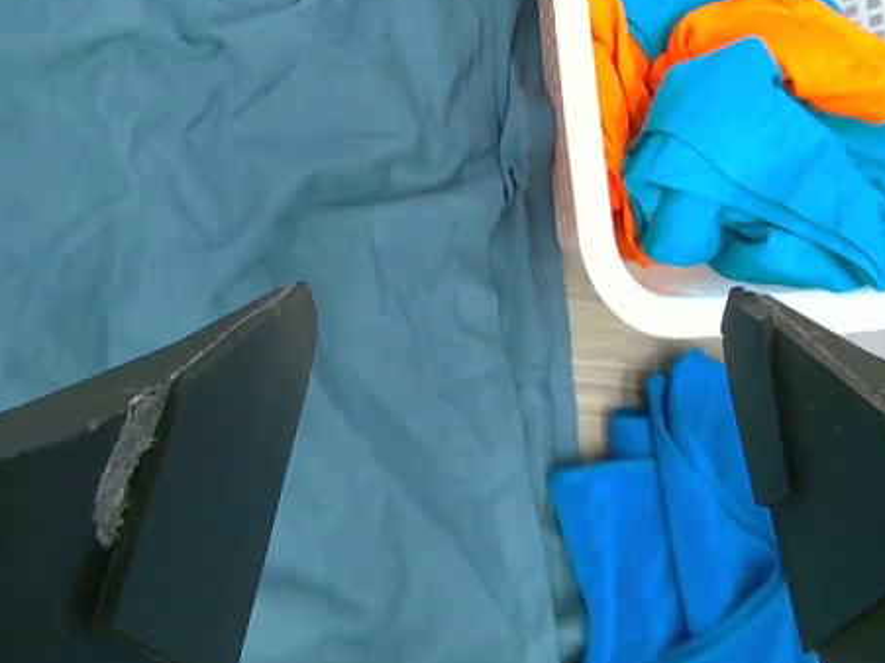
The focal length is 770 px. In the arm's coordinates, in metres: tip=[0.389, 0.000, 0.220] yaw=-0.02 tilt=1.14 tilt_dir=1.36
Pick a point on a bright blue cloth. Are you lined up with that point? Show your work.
Bright blue cloth: pixel (664, 526)
Spot straight below the gripper: (348, 358)
Error right in the image ~ 0.148 m
Error up in the image ~ -0.075 m
Image right, in the arm's axes = (cos(yaw), sin(yaw)) = (cos(-0.02), sin(-0.02)) = (1.000, -0.020)
Image up, in the arm's axes = (-sin(yaw), cos(yaw)) = (0.020, 1.000)
Move = error right * image right + error up * image up = 0.148 * (1.000, -0.020) + (-0.075) * (0.020, 1.000) = (0.146, -0.078) m
Target = tip + move = (0.389, 0.000) + (0.146, -0.078) = (0.535, -0.078) m
Length of the move = sqrt(0.146**2 + (-0.078)**2) = 0.166 m
Lined up (within 0.02 m)? 0.166 >= 0.02, so no
